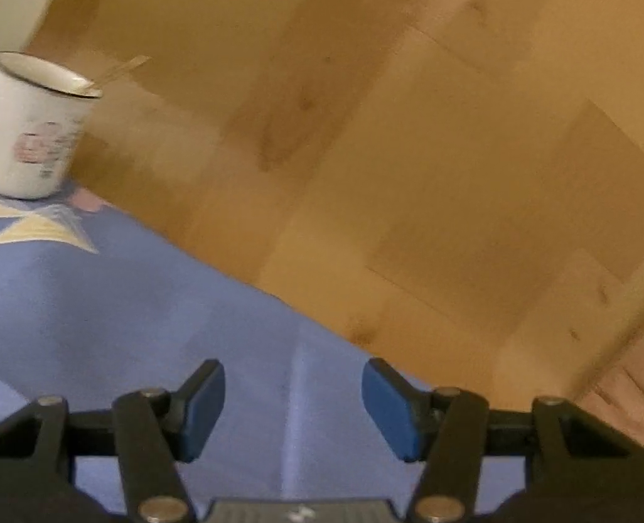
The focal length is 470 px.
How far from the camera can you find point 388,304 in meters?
0.445

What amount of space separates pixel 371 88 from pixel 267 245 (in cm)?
16.7

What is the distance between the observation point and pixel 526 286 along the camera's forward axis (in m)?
0.454

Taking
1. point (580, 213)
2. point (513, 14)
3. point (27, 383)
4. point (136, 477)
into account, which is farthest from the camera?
point (580, 213)

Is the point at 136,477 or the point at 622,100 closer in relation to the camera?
the point at 136,477

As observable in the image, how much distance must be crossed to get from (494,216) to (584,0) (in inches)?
9.30

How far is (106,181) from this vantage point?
14.61 inches

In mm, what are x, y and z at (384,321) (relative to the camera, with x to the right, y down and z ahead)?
(59, 56, 439)

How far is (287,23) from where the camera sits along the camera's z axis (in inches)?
14.46

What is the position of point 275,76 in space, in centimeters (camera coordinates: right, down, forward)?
(-3.9, -16.2, 38.6)

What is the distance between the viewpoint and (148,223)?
0.377 m

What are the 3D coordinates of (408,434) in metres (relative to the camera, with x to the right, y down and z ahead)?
(0.021, 0.041, 0.105)

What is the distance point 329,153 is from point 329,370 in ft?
0.631

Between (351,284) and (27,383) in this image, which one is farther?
(351,284)

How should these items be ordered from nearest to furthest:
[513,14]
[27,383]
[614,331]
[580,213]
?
[27,383], [513,14], [580,213], [614,331]

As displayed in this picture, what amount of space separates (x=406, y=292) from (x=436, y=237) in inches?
2.44

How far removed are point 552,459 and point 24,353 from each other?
193mm

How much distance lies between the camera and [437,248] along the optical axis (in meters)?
0.439

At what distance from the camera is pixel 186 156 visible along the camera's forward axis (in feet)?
1.319

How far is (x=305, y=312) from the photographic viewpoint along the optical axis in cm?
41.1

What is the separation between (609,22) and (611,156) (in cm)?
13.5

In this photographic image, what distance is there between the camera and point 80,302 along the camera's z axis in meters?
0.224

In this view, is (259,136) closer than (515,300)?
Yes
